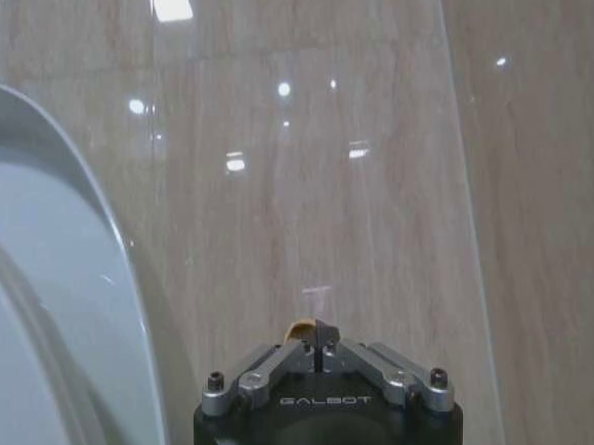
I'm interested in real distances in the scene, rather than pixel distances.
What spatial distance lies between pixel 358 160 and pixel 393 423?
1.186 ft

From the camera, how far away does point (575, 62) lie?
1.101 ft

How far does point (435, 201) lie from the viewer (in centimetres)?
44.2

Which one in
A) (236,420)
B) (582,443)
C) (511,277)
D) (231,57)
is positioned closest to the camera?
(236,420)

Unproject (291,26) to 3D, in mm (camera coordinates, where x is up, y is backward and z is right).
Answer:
(226, -513, -8)

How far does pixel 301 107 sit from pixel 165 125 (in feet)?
0.64

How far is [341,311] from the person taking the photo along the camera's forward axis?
412mm

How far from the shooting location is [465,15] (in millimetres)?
511

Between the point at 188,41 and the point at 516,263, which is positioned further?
the point at 188,41

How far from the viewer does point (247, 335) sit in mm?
410

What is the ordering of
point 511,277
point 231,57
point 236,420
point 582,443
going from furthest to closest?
point 231,57 → point 511,277 → point 582,443 → point 236,420

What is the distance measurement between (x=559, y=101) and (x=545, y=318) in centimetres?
18.5

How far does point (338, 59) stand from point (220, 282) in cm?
29.7

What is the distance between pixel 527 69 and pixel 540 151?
8.0 centimetres

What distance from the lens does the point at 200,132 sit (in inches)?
18.72

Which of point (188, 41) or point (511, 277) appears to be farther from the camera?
point (188, 41)

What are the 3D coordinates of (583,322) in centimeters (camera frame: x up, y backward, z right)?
(-7.7, -32.8, 29.4)

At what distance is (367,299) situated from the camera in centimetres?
41.4

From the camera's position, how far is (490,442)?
37.3 cm

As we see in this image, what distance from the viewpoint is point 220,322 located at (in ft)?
1.36

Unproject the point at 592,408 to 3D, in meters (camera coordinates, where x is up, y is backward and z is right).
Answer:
(-0.140, -0.319, 0.296)

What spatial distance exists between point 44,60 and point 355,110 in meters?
0.48

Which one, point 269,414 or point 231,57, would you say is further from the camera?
point 231,57
